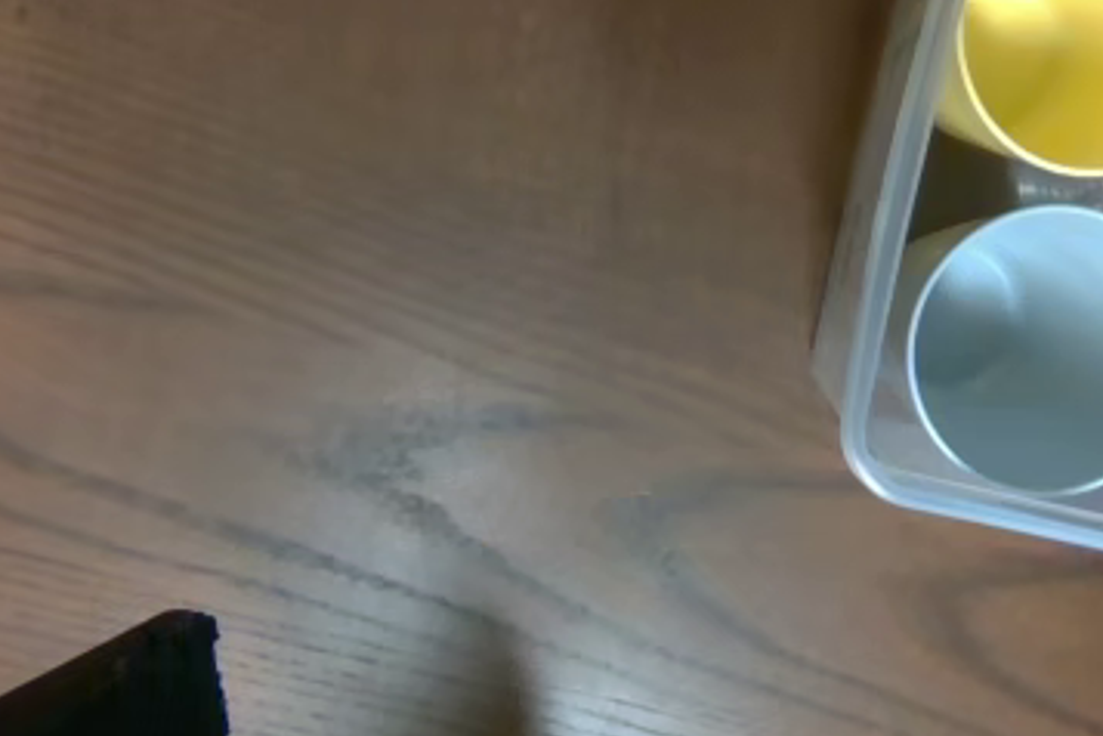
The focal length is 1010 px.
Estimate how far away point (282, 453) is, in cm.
33.2
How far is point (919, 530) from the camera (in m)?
0.354
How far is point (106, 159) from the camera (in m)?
0.316
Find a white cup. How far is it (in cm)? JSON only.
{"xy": [1039, 338], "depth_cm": 32.5}
